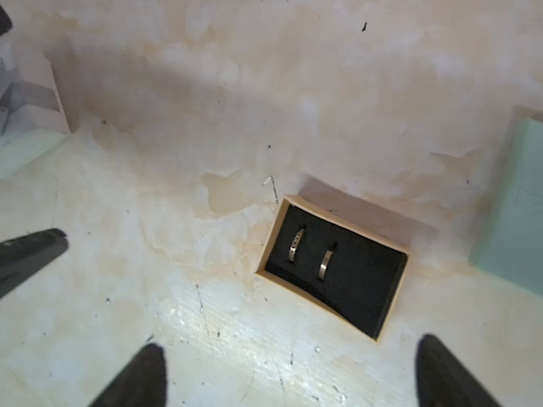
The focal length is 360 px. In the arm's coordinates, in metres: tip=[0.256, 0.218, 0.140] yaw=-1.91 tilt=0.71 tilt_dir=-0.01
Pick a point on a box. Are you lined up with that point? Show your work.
Box: pixel (355, 291)
Spot straight below the gripper: (347, 295)
Error right in the image: about 0.005 m
Error up in the image: about 0.003 m
Image right, in the arm's axes = (cos(yaw), sin(yaw)) = (cos(-1.91), sin(-1.91)) = (-0.333, -0.943)
Image up, in the arm's axes = (-sin(yaw), cos(yaw)) = (0.943, -0.333)
Move = error right * image right + error up * image up = 0.005 * (-0.333, -0.943) + 0.003 * (0.943, -0.333) = (0.001, -0.006) m
New position = tip + move = (0.256, 0.218) + (0.001, -0.006) = (0.257, 0.212) m
Length of the move = sqrt(0.001^2 + (-0.006)^2) = 0.006 m
Lined up (within 0.02 m)? 0.006 < 0.02, so yes
